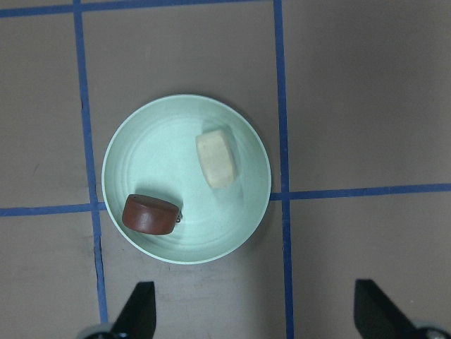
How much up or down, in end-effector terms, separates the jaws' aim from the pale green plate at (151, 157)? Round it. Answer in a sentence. To bring the jaws onto the pale green plate at (151, 157) vertically in the wrist view, the gripper should travel 2in up.
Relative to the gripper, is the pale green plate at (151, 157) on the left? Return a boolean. True
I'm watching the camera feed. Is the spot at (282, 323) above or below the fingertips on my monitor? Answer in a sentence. In the picture, the spot at (282, 323) is below the fingertips.
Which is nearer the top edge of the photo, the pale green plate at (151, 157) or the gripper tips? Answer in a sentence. The pale green plate at (151, 157) is nearer the top of the photo than the gripper tips.
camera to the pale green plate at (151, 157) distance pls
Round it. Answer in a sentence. The pale green plate at (151, 157) is at a depth of 16in.
